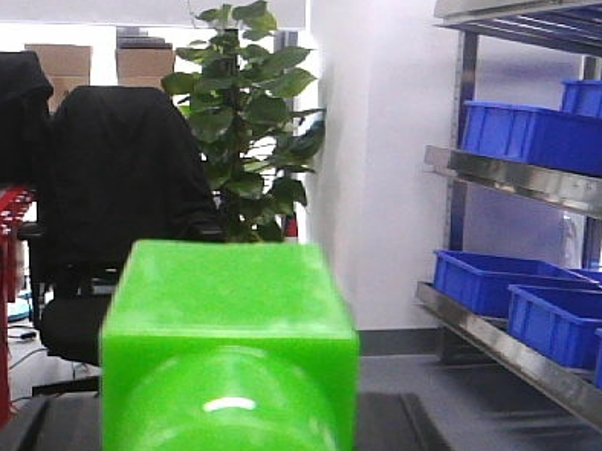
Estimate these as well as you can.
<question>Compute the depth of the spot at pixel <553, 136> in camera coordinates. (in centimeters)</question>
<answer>233.9 cm</answer>
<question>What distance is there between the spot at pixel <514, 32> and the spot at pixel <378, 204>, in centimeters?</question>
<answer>78.3 cm</answer>
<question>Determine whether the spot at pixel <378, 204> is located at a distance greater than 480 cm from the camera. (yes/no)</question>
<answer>no</answer>
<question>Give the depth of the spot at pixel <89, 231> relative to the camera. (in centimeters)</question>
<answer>245.8 cm</answer>
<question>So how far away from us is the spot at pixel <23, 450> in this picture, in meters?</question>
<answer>0.094 m</answer>
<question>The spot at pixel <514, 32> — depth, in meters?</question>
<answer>2.868 m</answer>
